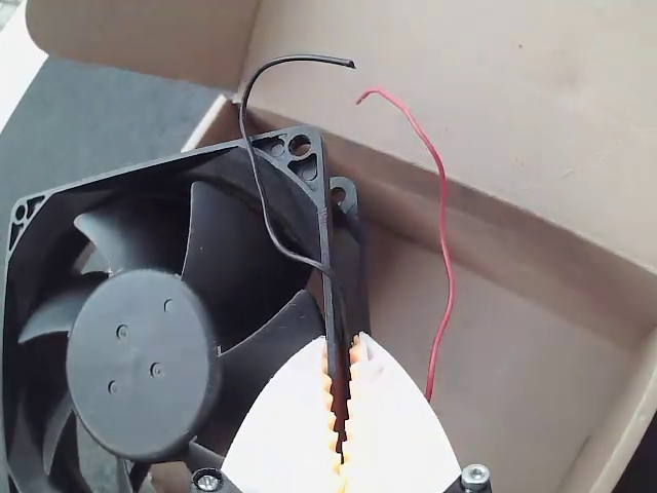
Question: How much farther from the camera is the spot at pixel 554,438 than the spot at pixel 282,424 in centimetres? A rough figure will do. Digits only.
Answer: 9

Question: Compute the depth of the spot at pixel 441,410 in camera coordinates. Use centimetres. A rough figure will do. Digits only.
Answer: 23

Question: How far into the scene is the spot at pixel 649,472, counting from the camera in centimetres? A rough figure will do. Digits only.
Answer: 18

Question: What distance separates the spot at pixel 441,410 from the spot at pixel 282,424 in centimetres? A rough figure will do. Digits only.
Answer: 13

